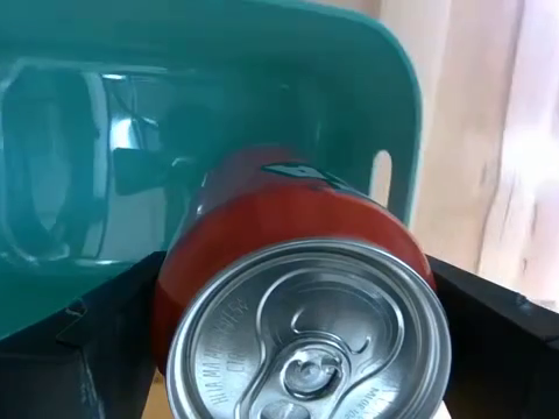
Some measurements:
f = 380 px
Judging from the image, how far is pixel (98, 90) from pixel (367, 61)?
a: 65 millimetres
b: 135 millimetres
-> b
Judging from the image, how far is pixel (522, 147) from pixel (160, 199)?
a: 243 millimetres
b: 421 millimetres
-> a
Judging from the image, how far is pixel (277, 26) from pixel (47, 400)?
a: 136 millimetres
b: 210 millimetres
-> a
